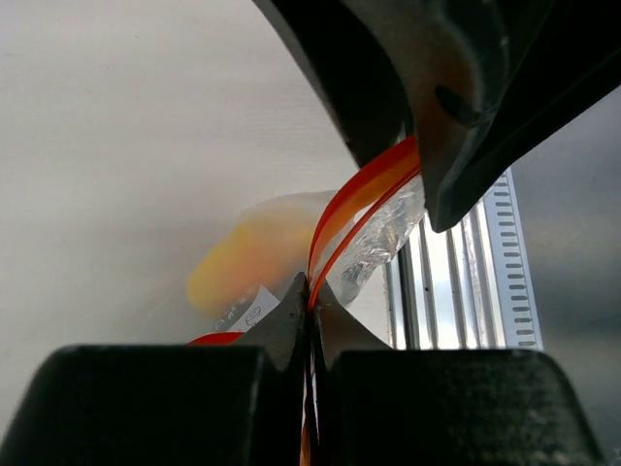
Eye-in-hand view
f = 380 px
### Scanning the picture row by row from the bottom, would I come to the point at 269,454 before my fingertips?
yes

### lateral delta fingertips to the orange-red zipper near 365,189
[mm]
right: 20 mm

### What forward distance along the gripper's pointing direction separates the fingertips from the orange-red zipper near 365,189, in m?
0.017 m

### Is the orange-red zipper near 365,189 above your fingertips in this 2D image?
yes

